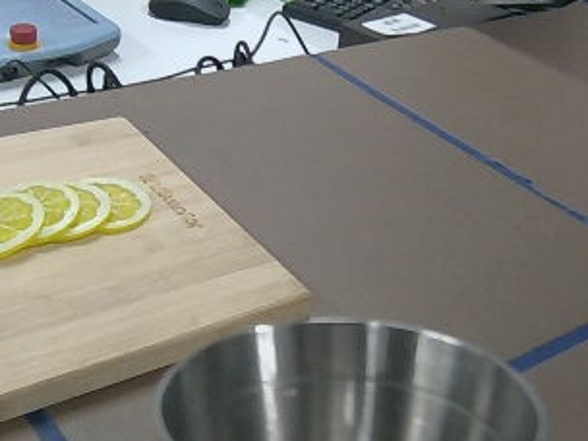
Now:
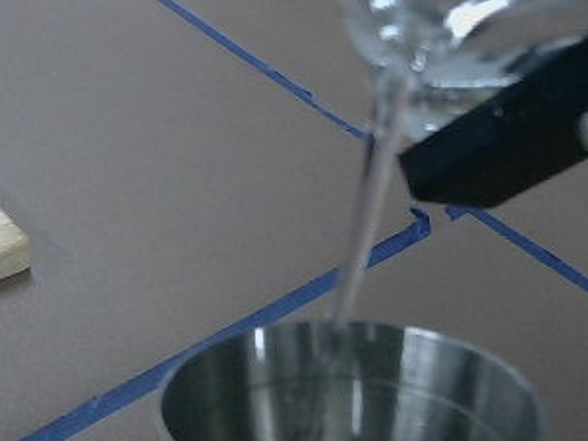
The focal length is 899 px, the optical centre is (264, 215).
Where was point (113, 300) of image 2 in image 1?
hidden
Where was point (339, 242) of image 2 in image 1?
[574, 309]
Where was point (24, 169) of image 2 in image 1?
[292, 238]
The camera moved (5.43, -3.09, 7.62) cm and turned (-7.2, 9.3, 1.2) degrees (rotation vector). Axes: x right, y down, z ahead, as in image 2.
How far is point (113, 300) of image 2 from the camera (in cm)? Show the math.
Same point in image 1: hidden, so can't triangulate
Estimated depth ≈ 41.7 cm
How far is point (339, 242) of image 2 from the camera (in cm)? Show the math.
Same point in image 1: (574, 309)
Lens distortion: small
With the camera's turn undone = (574, 309) rotated by (7.2, -9.3, -1.2) degrees = (418, 189)
Parallax in x = 418 - 339 = 79 px
Pixels from centre = 418 - 264 = 154 px
Depth = (focal length × move right - pixels from centre × move ahead) / parallax = (899 × 5.43 - 154 × 7.62) / 79 = (4881.57 - 1173.48) / 79 = 3708.09 / 79 = 46.9 cm
